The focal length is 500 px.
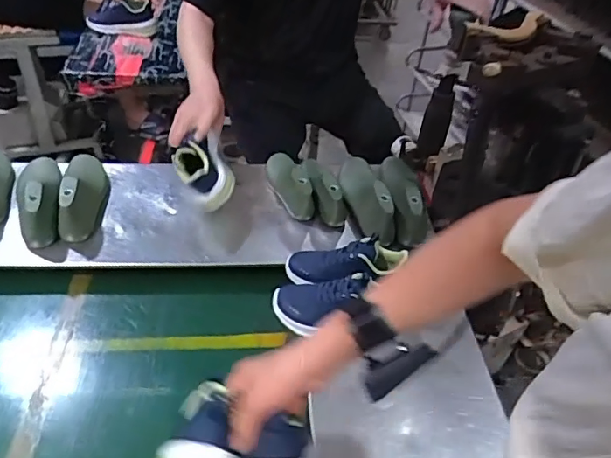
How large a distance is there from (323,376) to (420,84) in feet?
4.87

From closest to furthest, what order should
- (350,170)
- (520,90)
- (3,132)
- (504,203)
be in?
(504,203) < (520,90) < (350,170) < (3,132)

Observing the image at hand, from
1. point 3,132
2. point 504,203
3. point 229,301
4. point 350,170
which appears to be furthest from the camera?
point 3,132

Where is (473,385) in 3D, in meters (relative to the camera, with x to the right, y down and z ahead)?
(0.234, 0.219, 0.707)

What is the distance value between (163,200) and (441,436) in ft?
2.04

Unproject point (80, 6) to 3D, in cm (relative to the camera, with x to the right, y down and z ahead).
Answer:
(-76.1, -75.4, 170.2)

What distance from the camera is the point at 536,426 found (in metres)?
0.30

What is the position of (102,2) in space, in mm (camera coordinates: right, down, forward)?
(-626, -700, 1552)

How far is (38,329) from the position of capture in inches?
30.32

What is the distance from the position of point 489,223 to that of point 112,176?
2.538 feet

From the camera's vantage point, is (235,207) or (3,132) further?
(3,132)

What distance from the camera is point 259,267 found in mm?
869

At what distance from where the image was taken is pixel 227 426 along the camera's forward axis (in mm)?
473

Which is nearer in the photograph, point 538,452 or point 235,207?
point 538,452

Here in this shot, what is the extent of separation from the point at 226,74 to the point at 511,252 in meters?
1.06

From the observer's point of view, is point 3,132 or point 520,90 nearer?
point 520,90

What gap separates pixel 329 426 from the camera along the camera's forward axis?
65.3 cm

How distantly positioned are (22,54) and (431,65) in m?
1.39

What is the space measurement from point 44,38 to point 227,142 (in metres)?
0.69

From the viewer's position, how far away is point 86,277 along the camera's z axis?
2.788 ft

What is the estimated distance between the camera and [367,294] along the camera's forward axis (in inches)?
18.03

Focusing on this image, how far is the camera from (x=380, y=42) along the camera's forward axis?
2.62m

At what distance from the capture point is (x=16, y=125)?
6.040 feet
